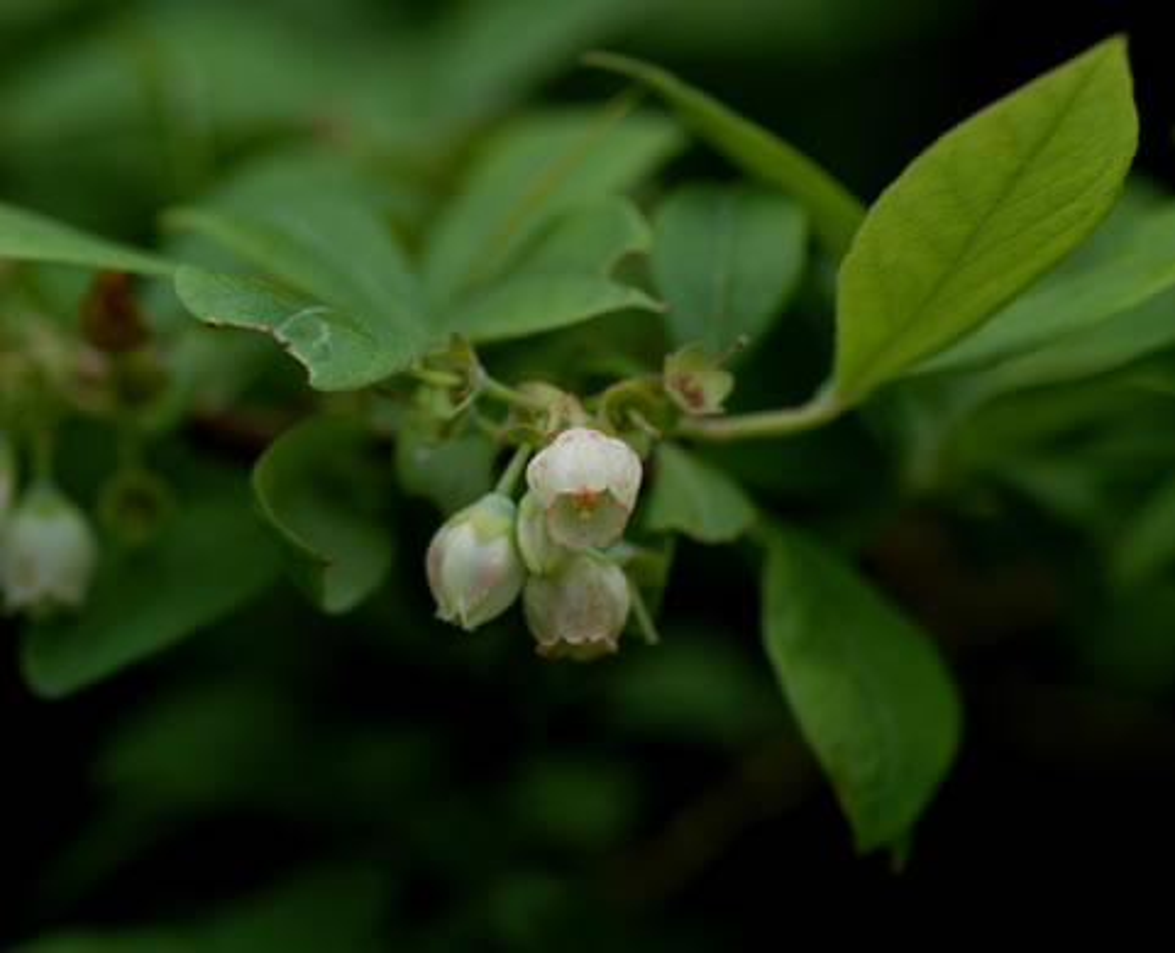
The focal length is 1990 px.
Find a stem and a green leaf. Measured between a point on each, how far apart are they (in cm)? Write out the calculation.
Stem: pixel (763, 421), depth ~ 11.7 cm
Green leaf: pixel (983, 218), depth ~ 10.3 cm
Gap across the image ~ 1.4 cm
Depth gap = 11.7 - 10.3 = 1.4 cm
Total distance = sqrt(gap across the image**2 + depth gap**2) = sqrt(1.4**2 + 1.4**2) = 2.0 cm
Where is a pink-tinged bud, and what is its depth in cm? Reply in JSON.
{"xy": [477, 563], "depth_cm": 10.2}
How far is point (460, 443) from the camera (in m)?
0.11
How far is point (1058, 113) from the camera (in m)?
0.10
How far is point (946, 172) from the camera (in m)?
0.10
